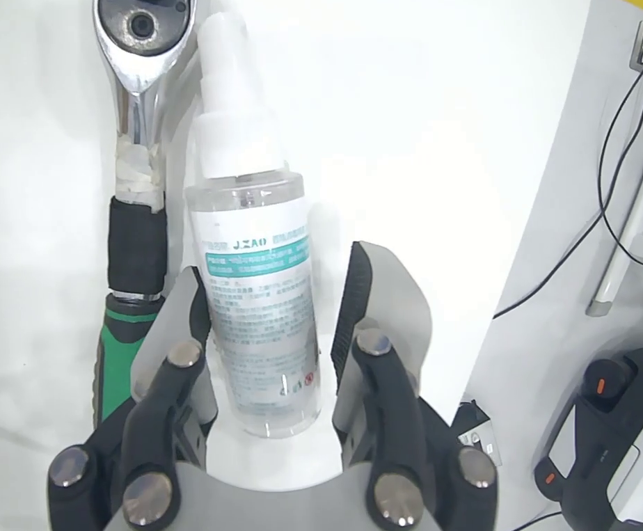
How far is point (225, 447) from me, looking through this camera? (in centimeters)
About 17.2cm
How long would a straight line from point (493, 90) to point (295, 362) be? (in centimeters)
About 13.5cm
Camera distance of point (295, 362)? (in centimeters)
About 10.5cm
How far away does point (493, 90) sit from the point where this was shot? (in centimeters)
About 14.0cm
the depth at point (83, 163)? (in centimeters)
About 11.1cm
Work out how far point (486, 301) is from the camera's viewpoint. (in centimeters)
About 17.9cm
Point (342, 124) vs point (521, 520): is the first one nearer the camera?
Yes
